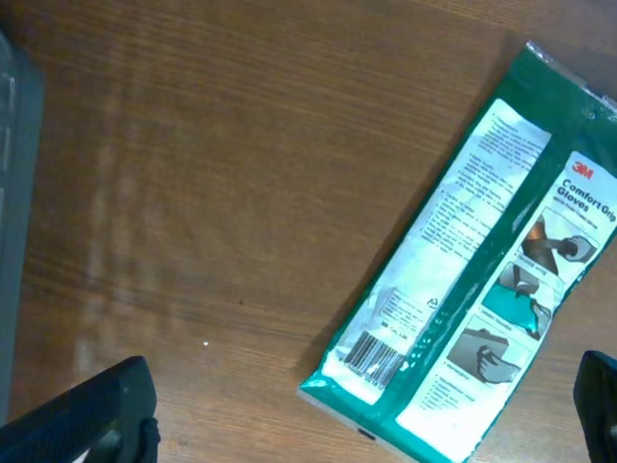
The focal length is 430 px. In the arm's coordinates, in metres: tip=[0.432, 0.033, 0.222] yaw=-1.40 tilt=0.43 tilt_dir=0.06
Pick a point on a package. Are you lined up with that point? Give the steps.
Package: pixel (553, 172)
Where the gripper would land: (350, 260)
Offset right in the picture ≈ 0.151 m
Offset up in the picture ≈ 0.068 m
Picture right, in the arm's axes = (cos(yaw), sin(yaw)) = (cos(-1.40), sin(-1.40)) = (0.170, -0.985)
Picture up, in the arm's axes = (-sin(yaw), cos(yaw)) = (0.985, 0.170)
Move = offset right * picture right + offset up * picture up = 0.151 * (0.170, -0.985) + 0.068 * (0.985, 0.170) = (0.093, -0.137) m
Target = tip + move = (0.432, 0.033) + (0.093, -0.137) = (0.525, -0.104) m
Distance to move = sqrt(0.093^2 + (-0.137)^2) = 0.166 m
Lined up (within 0.02 m)? 0.166 >= 0.02, so no
